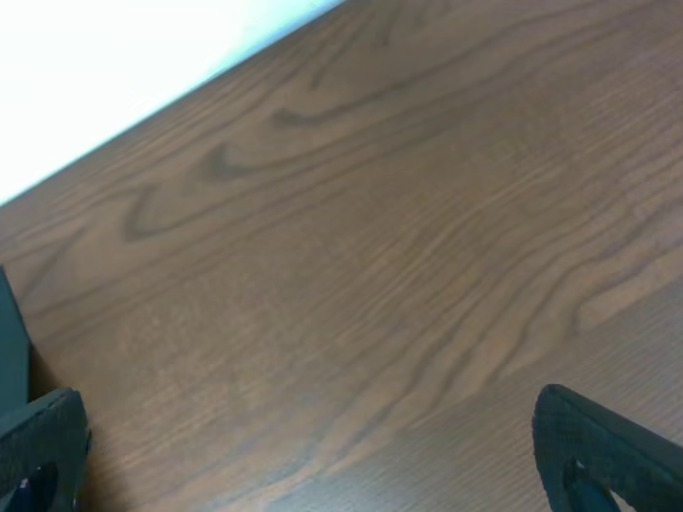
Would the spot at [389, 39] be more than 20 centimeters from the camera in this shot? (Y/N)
Y

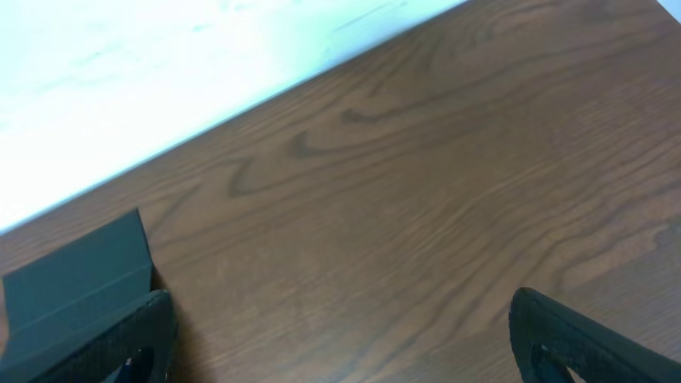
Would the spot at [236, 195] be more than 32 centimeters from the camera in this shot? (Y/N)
Y

